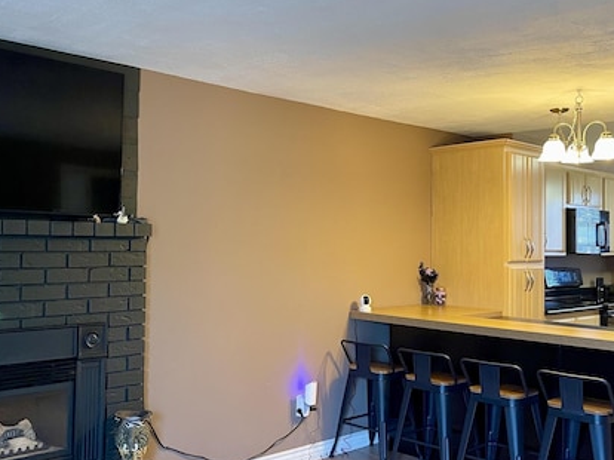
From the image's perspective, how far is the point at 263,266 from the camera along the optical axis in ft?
13.7

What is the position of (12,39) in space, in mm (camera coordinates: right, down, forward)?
(-1330, -861, 3041)

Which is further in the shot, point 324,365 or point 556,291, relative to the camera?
point 556,291

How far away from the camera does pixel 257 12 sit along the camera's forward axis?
269cm

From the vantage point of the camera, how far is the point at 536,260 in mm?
5313

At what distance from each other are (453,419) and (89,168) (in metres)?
2.76

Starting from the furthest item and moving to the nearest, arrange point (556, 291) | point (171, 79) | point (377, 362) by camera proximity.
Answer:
point (556, 291), point (377, 362), point (171, 79)

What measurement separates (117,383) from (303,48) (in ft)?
6.18

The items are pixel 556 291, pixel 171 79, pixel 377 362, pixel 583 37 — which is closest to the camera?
pixel 583 37

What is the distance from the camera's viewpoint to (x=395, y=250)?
5.10 meters

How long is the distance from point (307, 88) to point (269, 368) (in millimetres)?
1705

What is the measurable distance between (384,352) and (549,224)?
91.9 inches

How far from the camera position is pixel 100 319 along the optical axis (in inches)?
133

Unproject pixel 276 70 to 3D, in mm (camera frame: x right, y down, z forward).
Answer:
(-160, -834, 3584)

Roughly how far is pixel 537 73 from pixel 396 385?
2.29 meters

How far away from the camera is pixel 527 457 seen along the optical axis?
4101 mm

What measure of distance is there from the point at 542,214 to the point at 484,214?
1.83ft

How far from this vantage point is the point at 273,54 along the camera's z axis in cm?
328

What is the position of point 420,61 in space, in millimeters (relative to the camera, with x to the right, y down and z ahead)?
(554, -825, 3394)

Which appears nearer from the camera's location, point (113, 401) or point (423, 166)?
point (113, 401)

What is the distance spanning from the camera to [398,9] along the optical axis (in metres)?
2.65

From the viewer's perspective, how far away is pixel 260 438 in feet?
13.7

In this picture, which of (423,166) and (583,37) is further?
(423,166)
